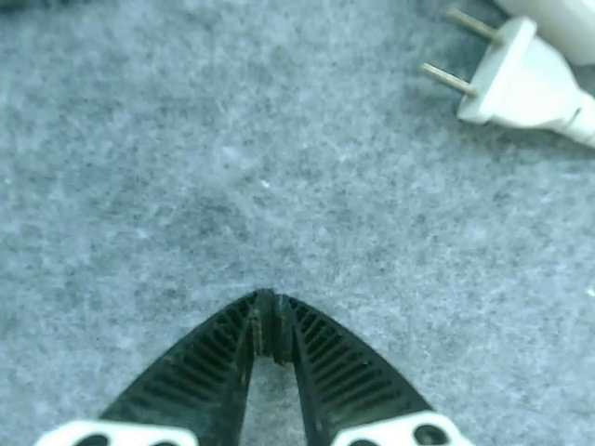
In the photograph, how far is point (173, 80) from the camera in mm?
104

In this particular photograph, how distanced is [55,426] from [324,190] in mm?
106

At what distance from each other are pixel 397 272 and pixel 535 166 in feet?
0.149

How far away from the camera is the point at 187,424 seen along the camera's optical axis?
7.5 centimetres

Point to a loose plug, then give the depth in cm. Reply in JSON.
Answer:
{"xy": [521, 78], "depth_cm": 9.4}

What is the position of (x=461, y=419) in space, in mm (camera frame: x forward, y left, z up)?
(124, -45, -58)

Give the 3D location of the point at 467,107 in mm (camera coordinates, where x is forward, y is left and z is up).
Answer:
(102, -38, 28)

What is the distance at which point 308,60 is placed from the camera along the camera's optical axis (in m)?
0.103

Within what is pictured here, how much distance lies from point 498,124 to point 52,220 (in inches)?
4.70

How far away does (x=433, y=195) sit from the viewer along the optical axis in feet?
0.364

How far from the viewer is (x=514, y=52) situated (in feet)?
0.302

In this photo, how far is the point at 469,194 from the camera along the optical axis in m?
0.111

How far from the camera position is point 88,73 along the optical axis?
4.08 inches

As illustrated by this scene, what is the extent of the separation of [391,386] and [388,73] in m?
0.073

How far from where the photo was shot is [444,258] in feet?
0.376
